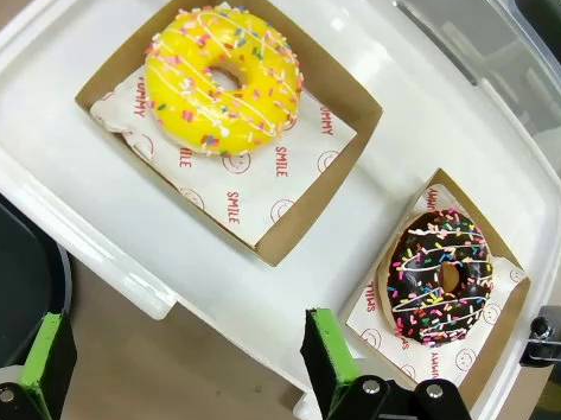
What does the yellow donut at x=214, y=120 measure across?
87 millimetres
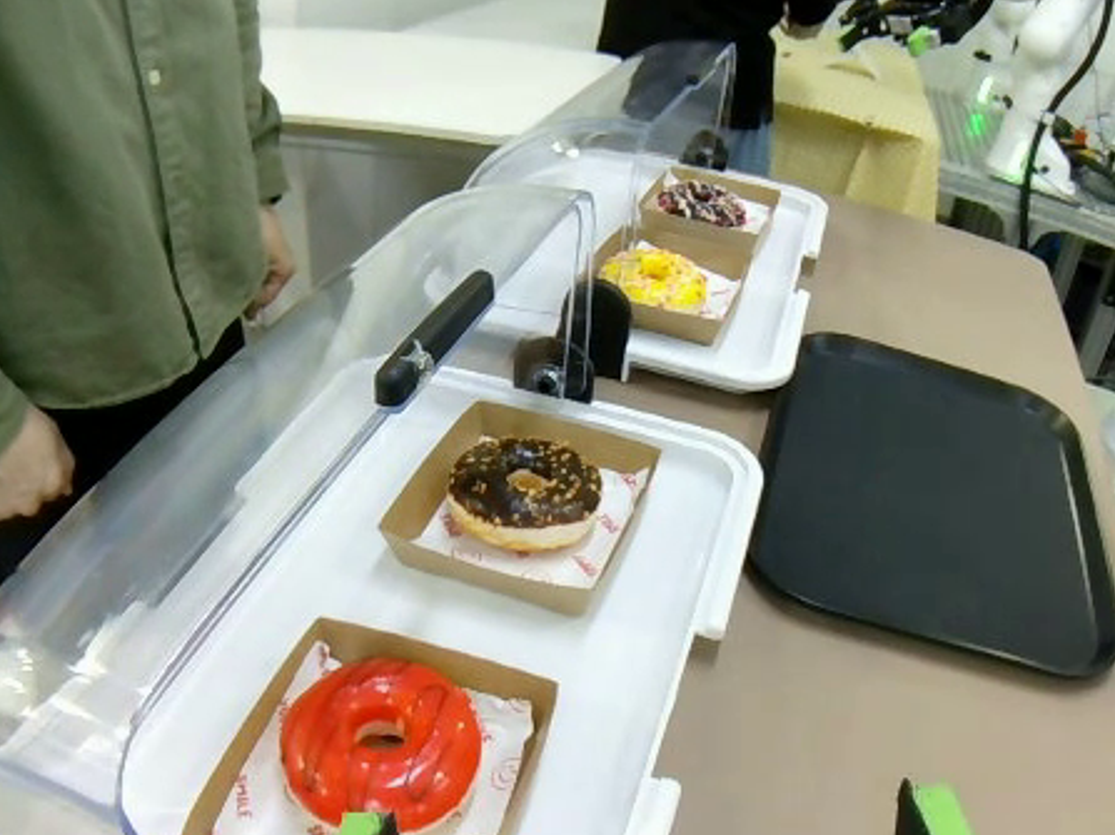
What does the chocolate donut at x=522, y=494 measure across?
94 millimetres
